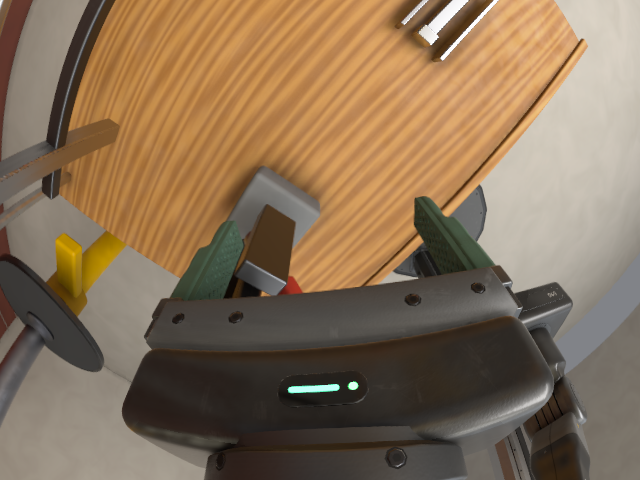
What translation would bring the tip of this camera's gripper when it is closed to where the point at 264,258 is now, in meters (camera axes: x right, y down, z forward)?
(-0.059, 0.030, 0.101)

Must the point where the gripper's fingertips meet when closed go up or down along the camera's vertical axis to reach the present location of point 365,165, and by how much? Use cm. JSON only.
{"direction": "up", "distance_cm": 11.0}

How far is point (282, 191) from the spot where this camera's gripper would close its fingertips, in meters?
0.241

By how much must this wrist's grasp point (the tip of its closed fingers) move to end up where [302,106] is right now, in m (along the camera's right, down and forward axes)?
(-0.030, -0.190, 0.205)

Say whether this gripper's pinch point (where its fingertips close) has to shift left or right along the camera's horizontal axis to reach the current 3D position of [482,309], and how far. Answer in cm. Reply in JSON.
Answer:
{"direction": "right", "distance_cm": 4.0}

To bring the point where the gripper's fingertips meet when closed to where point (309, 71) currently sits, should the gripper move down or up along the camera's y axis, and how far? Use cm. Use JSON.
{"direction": "up", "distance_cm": 23.6}

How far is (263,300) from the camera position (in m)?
0.078

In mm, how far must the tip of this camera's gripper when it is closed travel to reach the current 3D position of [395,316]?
104

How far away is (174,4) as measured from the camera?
260 mm

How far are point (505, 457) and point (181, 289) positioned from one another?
744mm

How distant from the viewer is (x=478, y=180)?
0.418 meters

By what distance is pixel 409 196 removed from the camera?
44.8 centimetres

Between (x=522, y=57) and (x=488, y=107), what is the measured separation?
13.1 cm

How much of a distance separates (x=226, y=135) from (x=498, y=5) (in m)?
0.521

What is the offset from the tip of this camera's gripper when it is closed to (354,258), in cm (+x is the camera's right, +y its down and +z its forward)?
(6.4, 4.7, 35.4)

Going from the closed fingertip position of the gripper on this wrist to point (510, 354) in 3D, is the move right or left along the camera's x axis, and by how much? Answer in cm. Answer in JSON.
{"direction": "right", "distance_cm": 4.1}

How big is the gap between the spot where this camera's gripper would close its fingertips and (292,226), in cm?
19.2

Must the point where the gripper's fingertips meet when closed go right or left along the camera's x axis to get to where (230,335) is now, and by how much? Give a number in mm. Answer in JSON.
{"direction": "left", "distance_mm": 28}

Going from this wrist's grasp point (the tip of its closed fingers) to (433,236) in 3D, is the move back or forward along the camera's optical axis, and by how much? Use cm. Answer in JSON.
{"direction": "back", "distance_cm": 3.6}

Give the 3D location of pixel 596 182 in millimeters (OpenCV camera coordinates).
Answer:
(1956, -407, 1135)
